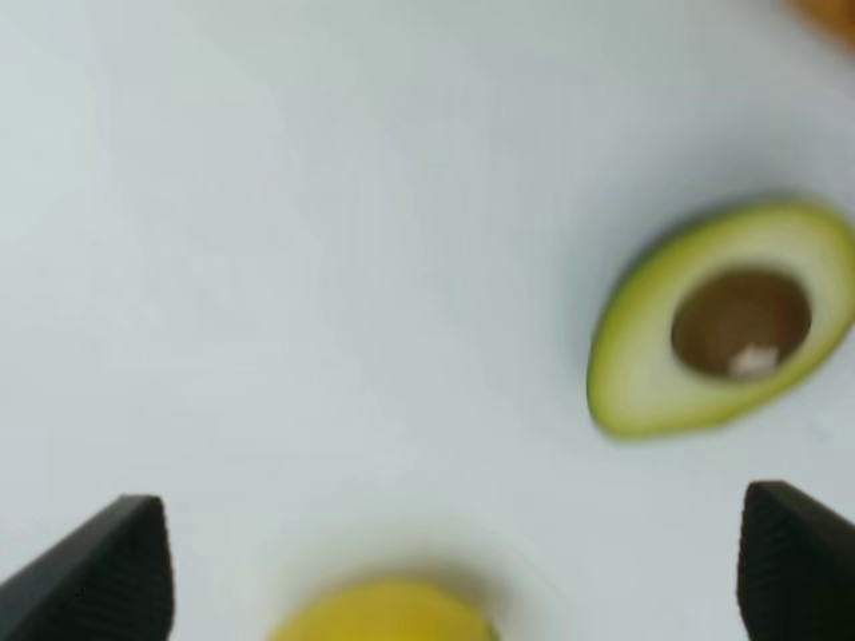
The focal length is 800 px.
How big is the gap between the gripper tips and the halved avocado at pixel (722,321)? Answer: About 134 millimeters
Compute the x-y correction (end-effector frame, no approach) needed to point the gripper at the lemon at pixel (381,612). Answer: 19 millimeters left / 116 millimeters down
How far does the TCP still need to travel forward to reach the level of the lemon at pixel (381,612)? Answer: About 113 millimeters
